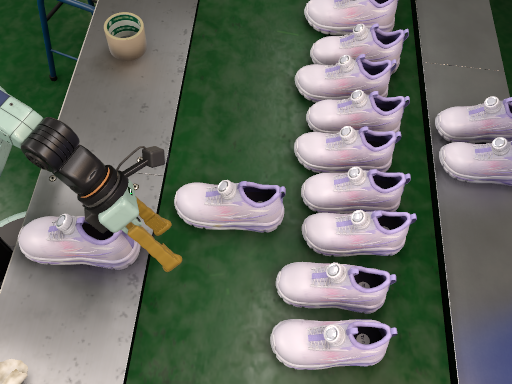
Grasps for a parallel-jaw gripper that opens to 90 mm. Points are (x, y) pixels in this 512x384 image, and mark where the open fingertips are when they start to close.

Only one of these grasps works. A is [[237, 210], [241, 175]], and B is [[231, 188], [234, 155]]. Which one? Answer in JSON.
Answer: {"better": "A", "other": "finger_hits_object"}

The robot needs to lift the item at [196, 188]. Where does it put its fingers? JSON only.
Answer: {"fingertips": [[262, 194], [289, 195]]}

